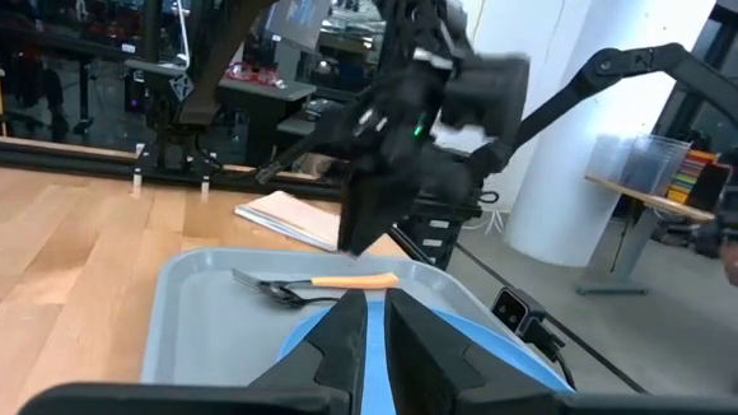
In this image, is the tray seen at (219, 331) less than 15 cm from the tips of the fingers? Return a boolean.

false

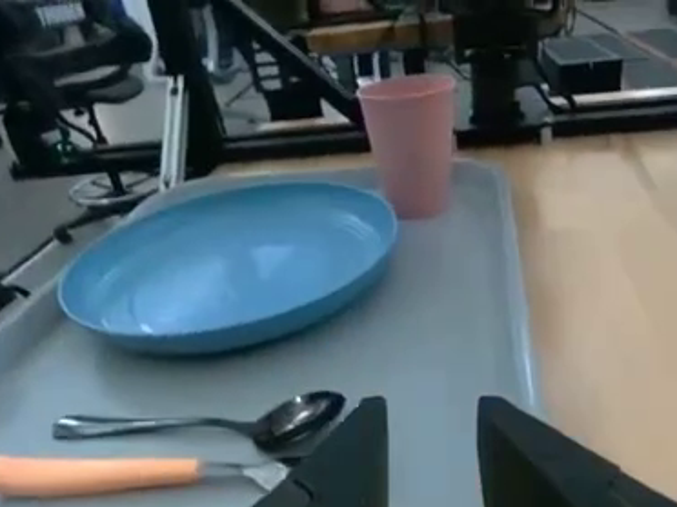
In this image, is the round light-blue plate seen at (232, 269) less than 23 cm from the tips of the fingers? Return a boolean.

false

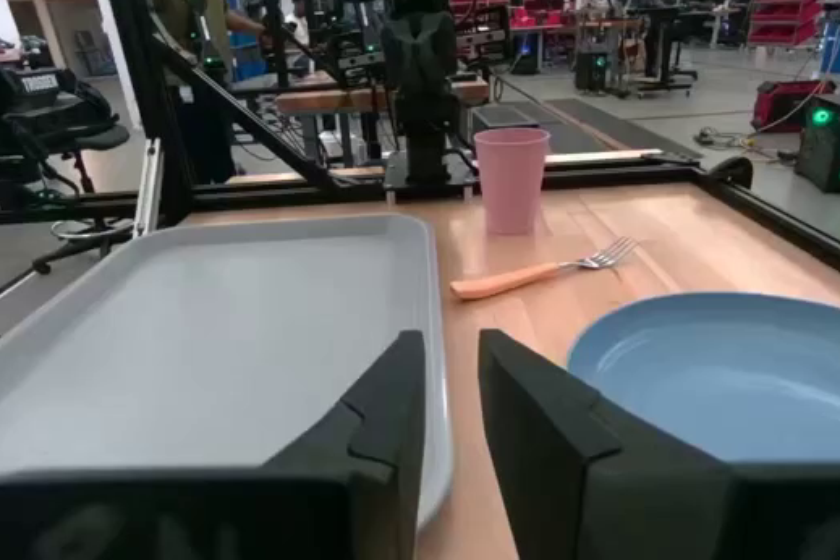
In this image, is the round light-blue plate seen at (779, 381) less than 67 cm from the tips of the fingers? Return a boolean.

true

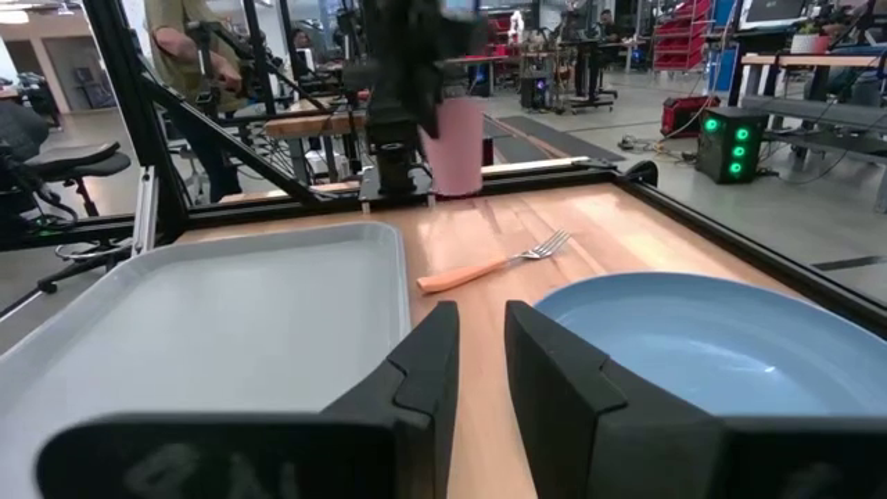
In this image, is the round light-blue plate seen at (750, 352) less than 70 cm from the tips of the fingers? Return a boolean.

true

